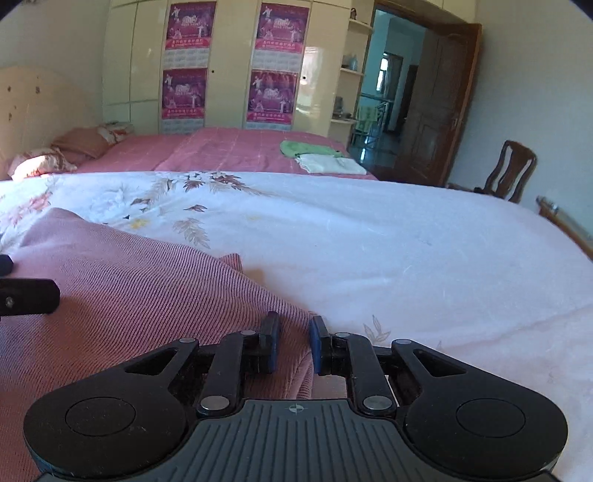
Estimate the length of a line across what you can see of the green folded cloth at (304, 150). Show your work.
True size ~ 32.7 cm
Opposite edges: (280, 148), (344, 155)
Size in the image = sqrt((344 - 280)**2 + (155 - 148)**2) = 64 px
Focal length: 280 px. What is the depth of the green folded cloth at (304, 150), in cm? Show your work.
Depth = focal length * true size / size in the image = 280 * 32.7 / 64 = 143.1 cm
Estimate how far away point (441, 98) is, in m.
2.230
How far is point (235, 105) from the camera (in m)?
2.016
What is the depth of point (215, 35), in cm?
161.2
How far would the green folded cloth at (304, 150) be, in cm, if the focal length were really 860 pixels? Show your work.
Depth = focal length * true size / size in the image = 860 * 32.7 / 64 = 439.4 cm
